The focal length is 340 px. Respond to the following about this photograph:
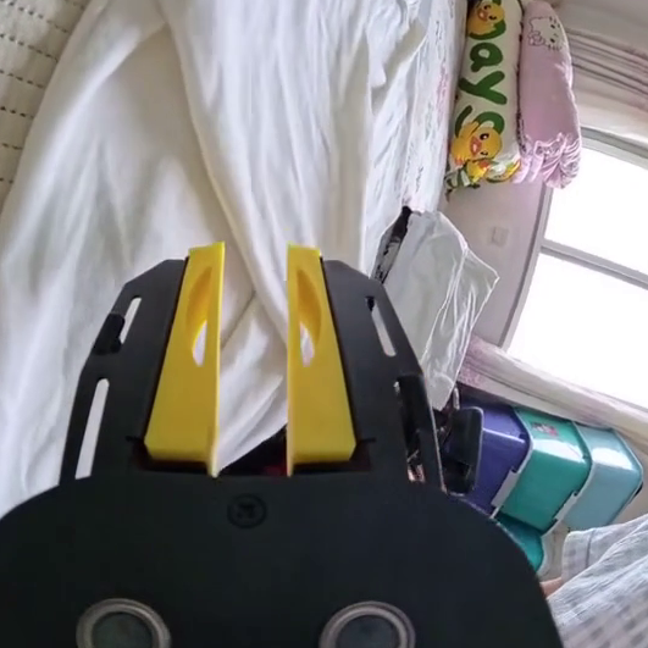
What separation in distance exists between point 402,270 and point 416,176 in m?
0.300

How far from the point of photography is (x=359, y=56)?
0.317 meters

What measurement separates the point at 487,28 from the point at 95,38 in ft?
6.316

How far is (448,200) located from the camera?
2051 mm

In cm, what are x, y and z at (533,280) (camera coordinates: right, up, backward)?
(143.8, 22.3, -214.5)

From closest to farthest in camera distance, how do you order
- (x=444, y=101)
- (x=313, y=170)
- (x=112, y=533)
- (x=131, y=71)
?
(x=112, y=533)
(x=131, y=71)
(x=313, y=170)
(x=444, y=101)

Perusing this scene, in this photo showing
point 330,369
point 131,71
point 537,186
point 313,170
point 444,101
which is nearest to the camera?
point 330,369

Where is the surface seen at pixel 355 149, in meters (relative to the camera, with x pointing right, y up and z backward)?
(0.043, 0.197, -0.364)

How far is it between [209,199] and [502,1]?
6.729 feet

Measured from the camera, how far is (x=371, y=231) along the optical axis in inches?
22.17

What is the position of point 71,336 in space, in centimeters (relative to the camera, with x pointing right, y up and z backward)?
(-13.9, -1.4, -16.0)

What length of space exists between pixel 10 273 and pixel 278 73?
217 millimetres

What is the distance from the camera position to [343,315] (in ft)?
0.318

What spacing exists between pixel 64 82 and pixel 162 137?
0.066m

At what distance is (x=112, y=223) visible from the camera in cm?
15.6

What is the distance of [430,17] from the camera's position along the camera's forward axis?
0.569 meters

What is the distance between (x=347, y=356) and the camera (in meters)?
0.087

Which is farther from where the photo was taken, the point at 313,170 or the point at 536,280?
the point at 536,280

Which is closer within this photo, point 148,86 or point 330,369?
point 330,369

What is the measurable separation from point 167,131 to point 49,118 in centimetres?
7.0

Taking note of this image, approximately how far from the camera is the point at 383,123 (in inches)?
17.42

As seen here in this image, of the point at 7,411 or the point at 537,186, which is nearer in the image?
the point at 7,411

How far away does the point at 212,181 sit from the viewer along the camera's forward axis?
0.636 ft
